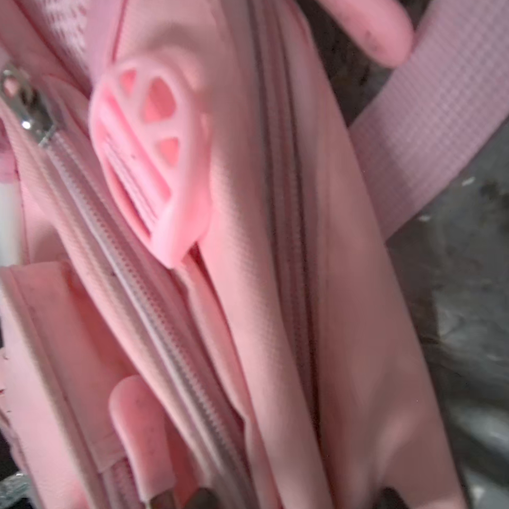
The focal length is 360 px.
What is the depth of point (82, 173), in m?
0.081
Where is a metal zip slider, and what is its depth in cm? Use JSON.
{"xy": [12, 85], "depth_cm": 8.2}
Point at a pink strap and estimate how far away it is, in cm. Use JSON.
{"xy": [495, 30], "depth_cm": 6.4}
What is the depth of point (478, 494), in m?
0.097
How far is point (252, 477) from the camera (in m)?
0.084
